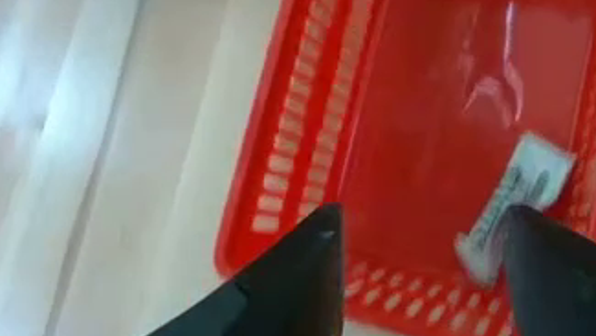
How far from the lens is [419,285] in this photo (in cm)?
21.1

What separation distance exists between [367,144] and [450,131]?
0.110ft

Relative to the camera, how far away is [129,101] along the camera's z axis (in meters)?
0.293

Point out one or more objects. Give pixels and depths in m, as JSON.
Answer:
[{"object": "red basket", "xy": [301, 107], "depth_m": 0.214}]

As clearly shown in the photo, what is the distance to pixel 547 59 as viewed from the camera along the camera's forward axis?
0.212 meters

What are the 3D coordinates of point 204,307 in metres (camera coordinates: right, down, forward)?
(-0.010, 0.016, 0.071)

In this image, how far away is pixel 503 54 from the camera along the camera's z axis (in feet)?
0.720

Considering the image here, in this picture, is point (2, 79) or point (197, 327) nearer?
point (197, 327)

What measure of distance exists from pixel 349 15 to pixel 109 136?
0.136m

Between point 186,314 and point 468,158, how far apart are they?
0.556ft

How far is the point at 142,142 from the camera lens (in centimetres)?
28.6

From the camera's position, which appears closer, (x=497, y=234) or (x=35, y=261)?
(x=497, y=234)

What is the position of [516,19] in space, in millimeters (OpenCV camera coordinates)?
(85, -58, 219)

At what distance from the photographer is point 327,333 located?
0.087 metres

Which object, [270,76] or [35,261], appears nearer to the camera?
[270,76]

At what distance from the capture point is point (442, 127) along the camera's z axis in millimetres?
225

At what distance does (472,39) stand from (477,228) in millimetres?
75

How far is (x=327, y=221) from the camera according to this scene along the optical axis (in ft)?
0.322
